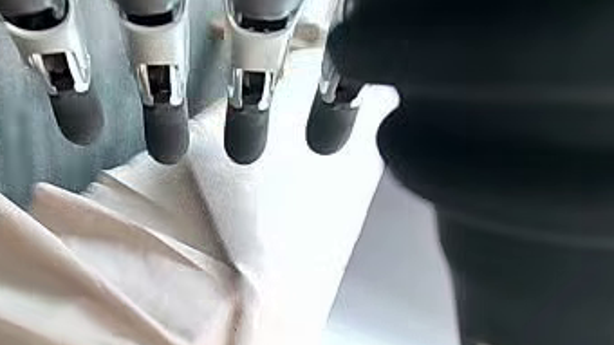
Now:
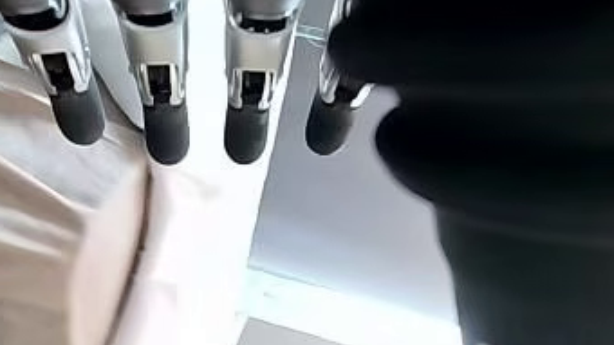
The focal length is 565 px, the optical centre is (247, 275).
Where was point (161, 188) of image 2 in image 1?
[246, 321]
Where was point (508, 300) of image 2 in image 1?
on the gripper
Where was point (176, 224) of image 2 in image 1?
out of view
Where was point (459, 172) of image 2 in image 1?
on the gripper
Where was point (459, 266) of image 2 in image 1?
on the gripper
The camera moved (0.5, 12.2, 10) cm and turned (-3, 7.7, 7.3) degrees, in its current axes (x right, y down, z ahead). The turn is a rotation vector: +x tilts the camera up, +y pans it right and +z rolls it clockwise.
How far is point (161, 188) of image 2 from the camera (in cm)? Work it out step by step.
Match in image 1: (246, 321)
Lens distortion: small
With the camera's turn undone = (246, 321) rotated by (3, -7.7, -7.3) degrees = (174, 296)
Parallax in y = 296 − 188 = 108 px
Pixels from centre = 296 − 275 = 21 px
Depth = (focal length × move down − pixels from centre × move ahead) / parallax = (565 × 12.2 − 21 × 10) / 108 = (6893 − 210) / 108 = 6683 / 108 = 61.9 cm
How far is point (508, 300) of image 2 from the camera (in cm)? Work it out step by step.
Match in image 1: it moves with the camera, so can't triangulate
Depth by eye ≈ 7.6 cm
